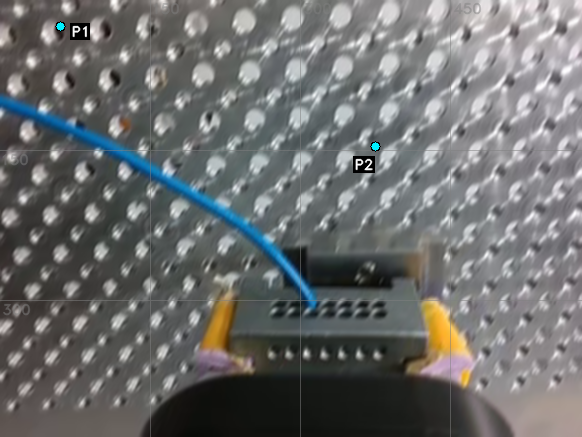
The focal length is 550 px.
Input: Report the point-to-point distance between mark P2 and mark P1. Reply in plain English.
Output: I get 0.142 m.
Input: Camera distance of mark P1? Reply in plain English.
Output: Estimated at 0.237 m.
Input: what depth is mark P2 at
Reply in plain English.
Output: Approximately 0.249 m.
